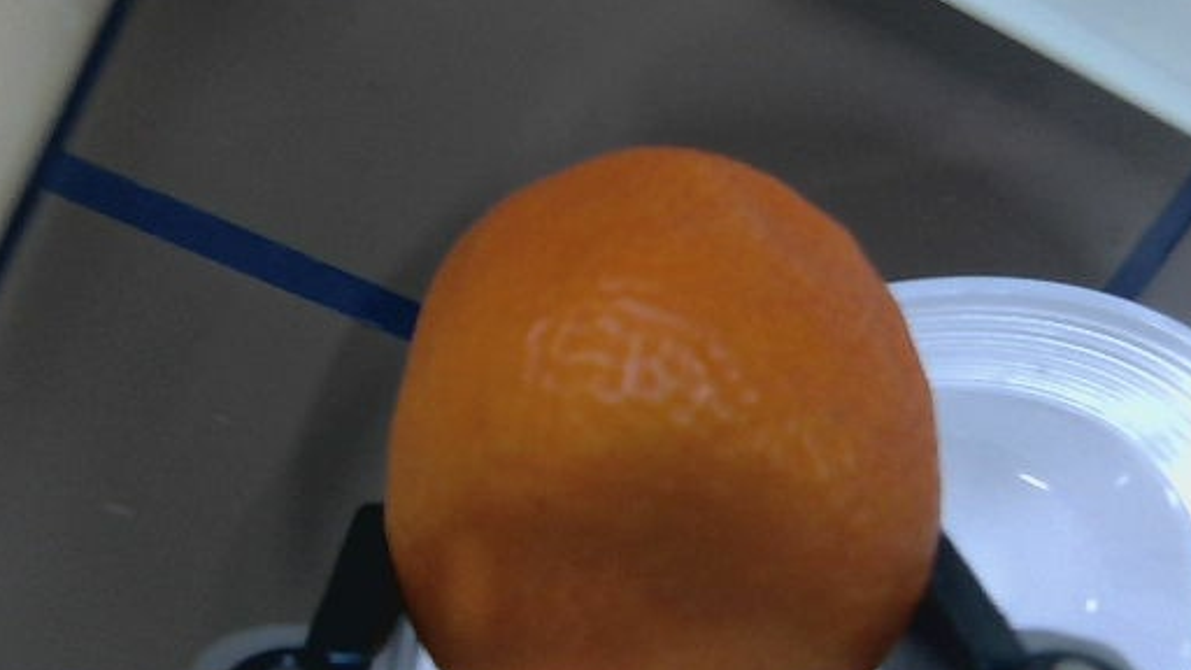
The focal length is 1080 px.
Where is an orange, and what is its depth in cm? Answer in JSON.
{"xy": [664, 468], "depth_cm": 10.8}
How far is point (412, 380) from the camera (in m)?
0.129
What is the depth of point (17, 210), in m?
0.224
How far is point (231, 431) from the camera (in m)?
0.246
